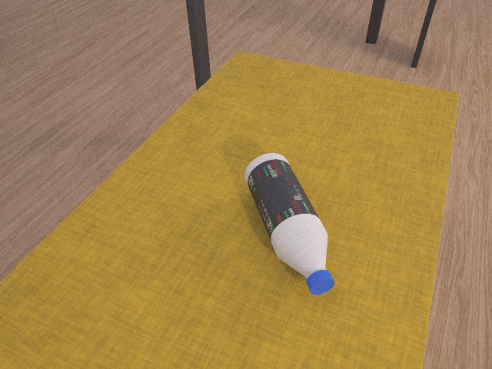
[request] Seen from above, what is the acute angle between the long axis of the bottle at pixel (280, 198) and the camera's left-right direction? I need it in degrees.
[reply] 74 deg
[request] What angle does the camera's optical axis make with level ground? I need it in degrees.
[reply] 44 deg
